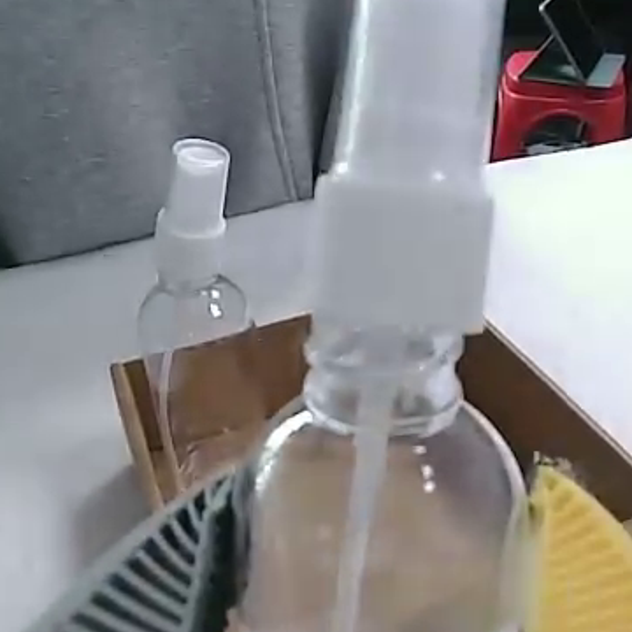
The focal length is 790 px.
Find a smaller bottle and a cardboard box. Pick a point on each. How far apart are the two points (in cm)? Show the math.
Smaller bottle: at (195, 323), depth ~ 27.9 cm
Cardboard box: at (508, 387), depth ~ 32.9 cm
Gap across the image ~ 12.3 cm
Depth gap = 32.9 - 27.9 = 5.0 cm
Straight-line distance = sqrt(gap across the image**2 + depth gap**2) = sqrt(12.3**2 + 5.0**2) = 13.3 cm
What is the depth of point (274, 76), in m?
0.466
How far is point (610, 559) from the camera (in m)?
0.101
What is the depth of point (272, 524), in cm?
10.7
